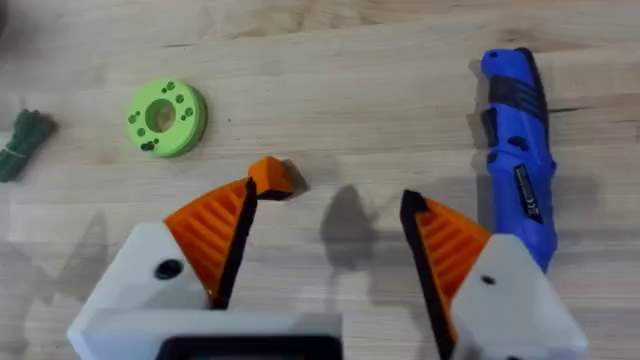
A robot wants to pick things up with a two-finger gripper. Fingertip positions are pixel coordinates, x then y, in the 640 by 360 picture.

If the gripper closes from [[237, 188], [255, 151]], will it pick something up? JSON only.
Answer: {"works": false, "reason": "slips"}

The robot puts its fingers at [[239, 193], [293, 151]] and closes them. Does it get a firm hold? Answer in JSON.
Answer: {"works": true}

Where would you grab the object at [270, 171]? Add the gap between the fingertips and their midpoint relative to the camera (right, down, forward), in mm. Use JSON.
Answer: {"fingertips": [[247, 196], [289, 164]], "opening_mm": 48, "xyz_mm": [-51, 6, 328]}

